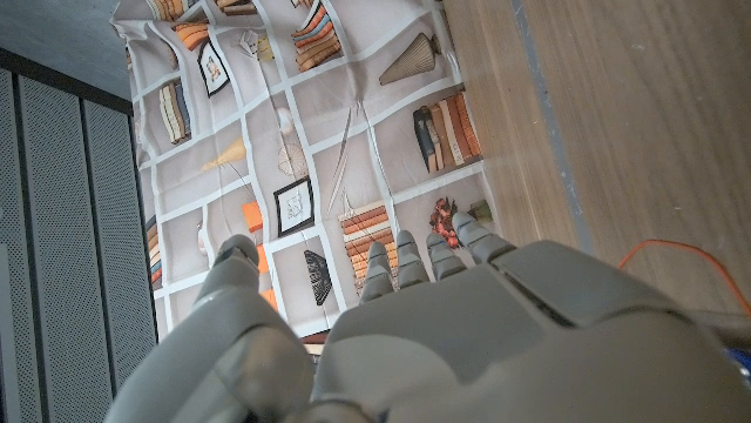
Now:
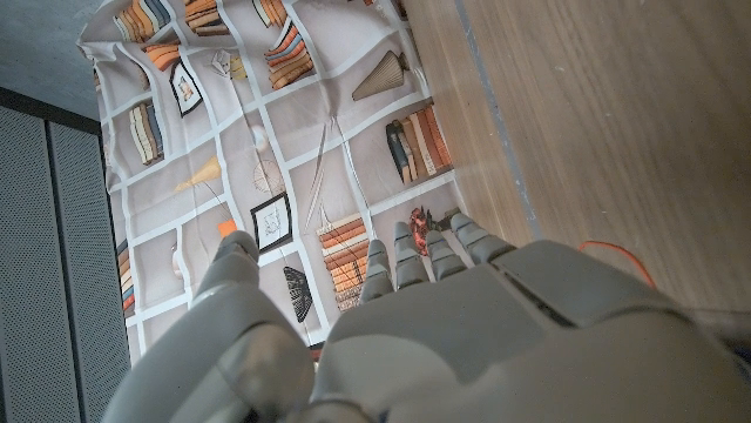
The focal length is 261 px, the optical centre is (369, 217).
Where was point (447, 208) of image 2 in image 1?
[474, 200]
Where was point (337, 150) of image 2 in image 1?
[362, 136]
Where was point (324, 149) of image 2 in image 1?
[349, 134]
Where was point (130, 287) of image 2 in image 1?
[158, 261]
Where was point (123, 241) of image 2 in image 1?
[152, 217]
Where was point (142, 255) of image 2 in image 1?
[170, 231]
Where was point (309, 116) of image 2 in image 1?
[335, 100]
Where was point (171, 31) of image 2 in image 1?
[200, 10]
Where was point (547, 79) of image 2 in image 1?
[618, 59]
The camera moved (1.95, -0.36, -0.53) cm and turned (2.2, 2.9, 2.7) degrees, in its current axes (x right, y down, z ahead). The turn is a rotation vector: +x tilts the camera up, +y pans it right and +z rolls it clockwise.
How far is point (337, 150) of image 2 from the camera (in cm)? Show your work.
In image 1: (362, 136)
Lens distortion: small
With the camera's turn undone = (362, 136) rotated by (-2.2, -2.9, -2.7) degrees = (345, 147)
Shift in x = 345 − 337 = 8 px, too small to triangulate
Depth by eye ≈ 58.1 cm
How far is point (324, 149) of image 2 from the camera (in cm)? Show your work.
In image 1: (349, 134)
Lens distortion: small
With the camera's turn undone = (349, 134) rotated by (-2.2, -2.9, -2.7) degrees = (332, 146)
Shift in x = 332 − 324 = 8 px, too small to triangulate
Depth by eye ≈ 59.1 cm
